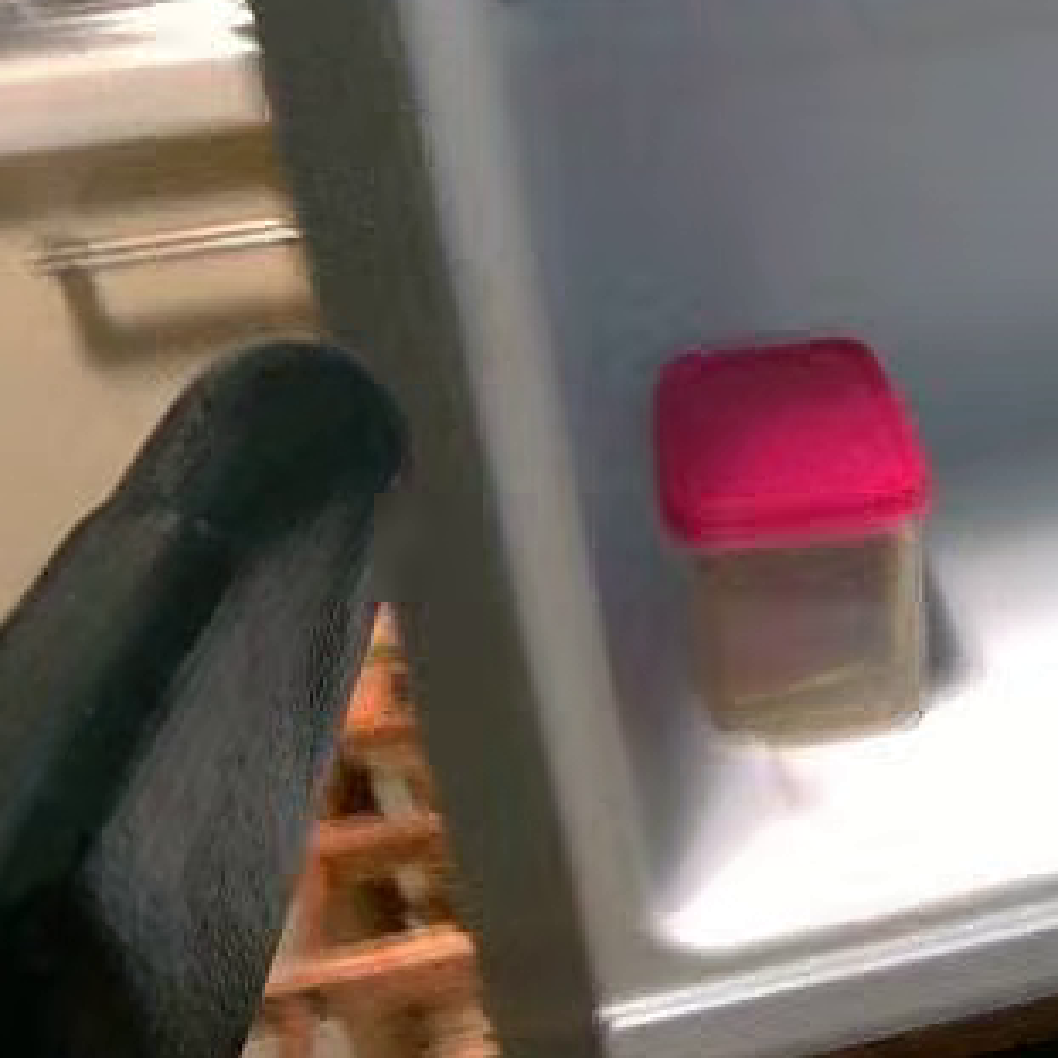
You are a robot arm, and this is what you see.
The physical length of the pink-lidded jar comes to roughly 10.3 cm.
